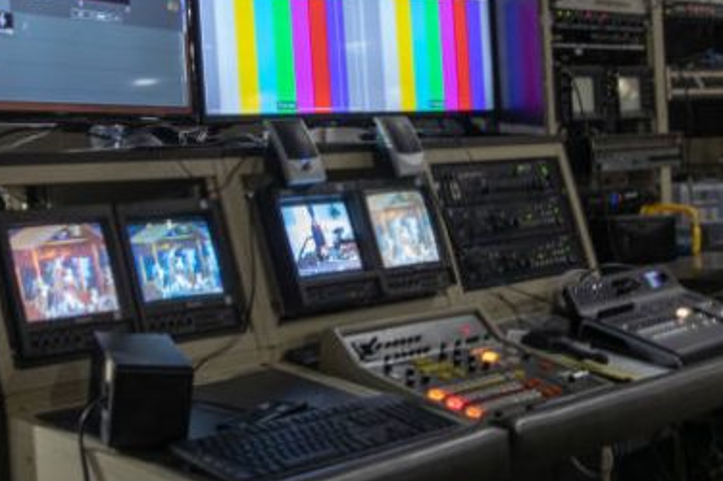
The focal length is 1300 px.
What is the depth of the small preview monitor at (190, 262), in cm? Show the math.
Opposite edges: (169, 204), (198, 338)
Actual span: about 21.0 cm
Span in the image = sqrt((198 - 169)^2 + (338 - 204)^2) = 137 px
Distance from the camera = focal length * actual span / span in the image = 1300 * 21.0 / 137 = 199.3 cm
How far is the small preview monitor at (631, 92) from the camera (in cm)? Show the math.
Opposite edges: (633, 71), (633, 120)
Actual span: about 12.7 cm
Span in the image = 120 - 71 = 49 px
Distance from the camera = focal length * actual span / span in the image = 1300 * 12.7 / 49 = 336.9 cm
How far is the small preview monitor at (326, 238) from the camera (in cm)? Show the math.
Opposite edges: (310, 198), (330, 277)
Actual span: about 13.7 cm
Span in the image = sqrt((330 - 310)^2 + (277 - 198)^2) = 81 px
Distance from the camera = focal length * actual span / span in the image = 1300 * 13.7 / 81 = 219.9 cm
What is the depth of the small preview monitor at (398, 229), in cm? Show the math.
Opposite edges: (391, 189), (413, 267)
Actual span: about 14.5 cm
Span in the image = sqrt((413 - 391)^2 + (267 - 189)^2) = 81 px
Distance from the camera = focal length * actual span / span in the image = 1300 * 14.5 / 81 = 232.7 cm
